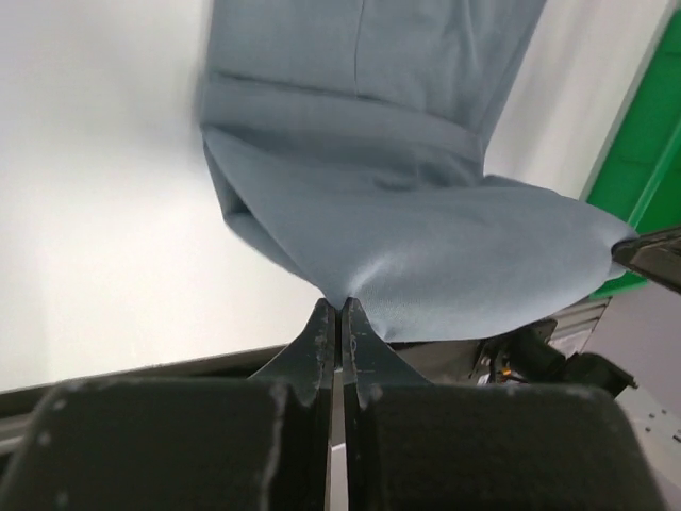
In terms of distance to the camera, between pixel (359, 375) and pixel (228, 40) the larger belongs to pixel (228, 40).
As the crow flies, pixel (665, 216) to pixel (148, 452) is 85 cm.
The picture puts pixel (164, 327) at a depth of 28 cm.
The vector from pixel (173, 298) to pixel (172, 149) has a length of 10 cm.
Of pixel (148, 452) and pixel (172, 149), the lower depth value goes to pixel (148, 452).
Seen from the camera, pixel (665, 216) lies at a depth of 67 cm.
